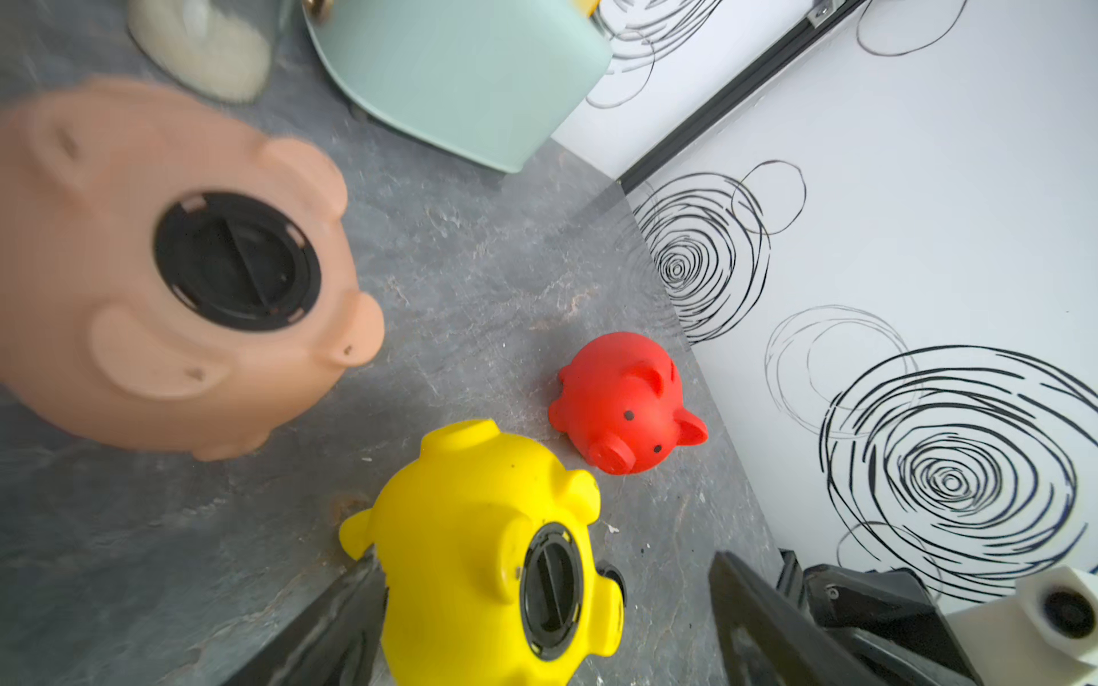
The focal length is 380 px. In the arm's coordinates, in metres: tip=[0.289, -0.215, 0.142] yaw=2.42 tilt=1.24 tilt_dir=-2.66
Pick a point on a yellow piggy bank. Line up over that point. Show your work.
Yellow piggy bank: at (505, 606)
Where the gripper would land: (319, 598)
Error right in the image ≈ 0.029 m
Error up in the image ≈ -0.005 m
Image right, in the arm's axes = (cos(yaw), sin(yaw)) = (cos(2.42), sin(2.42)) = (-0.751, 0.661)
Image up, in the arm's axes = (-sin(yaw), cos(yaw)) = (-0.661, -0.751)
Move = error right × image right + error up × image up = 0.029 × (-0.751, 0.661) + (-0.005) × (-0.661, -0.751) = (-0.018, 0.023) m
Target = tip + move = (0.289, -0.215) + (-0.018, 0.023) = (0.271, -0.192) m
Length of the move = √((-0.018)² + 0.023²) = 0.029 m
Lined up before the move (within 0.02 m)? 0.029 ≥ 0.02, so no
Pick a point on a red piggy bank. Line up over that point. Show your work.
Red piggy bank: at (623, 418)
Where the gripper would land: (319, 598)
Error right in the image ≈ 0.154 m
Error up in the image ≈ 0.110 m
Image right, in the arm's axes = (cos(yaw), sin(yaw)) = (cos(2.42), sin(2.42)) = (-0.751, 0.661)
Image up, in the arm's axes = (-sin(yaw), cos(yaw)) = (-0.661, -0.751)
Move = error right × image right + error up × image up = 0.154 × (-0.751, 0.661) + 0.110 × (-0.661, -0.751) = (-0.188, 0.019) m
Target = tip + move = (0.289, -0.215) + (-0.188, 0.019) = (0.101, -0.196) m
Length of the move = √((-0.188)² + 0.019²) = 0.189 m
Lined up before the move (within 0.02 m)? 0.189 ≥ 0.02, so no
